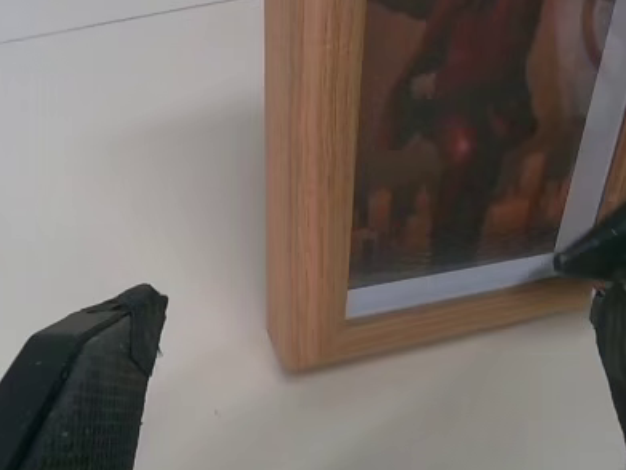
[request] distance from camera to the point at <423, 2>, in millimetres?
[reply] I'd estimate 136 mm.
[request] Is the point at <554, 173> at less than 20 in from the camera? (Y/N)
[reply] Y
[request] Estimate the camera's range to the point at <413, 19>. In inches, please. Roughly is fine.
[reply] About 5 in.
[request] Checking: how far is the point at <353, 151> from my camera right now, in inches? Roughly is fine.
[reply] About 6 in from the camera.
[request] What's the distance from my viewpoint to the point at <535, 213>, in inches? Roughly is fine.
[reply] Maybe 7 in.
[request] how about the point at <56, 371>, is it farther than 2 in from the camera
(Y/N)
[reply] Y
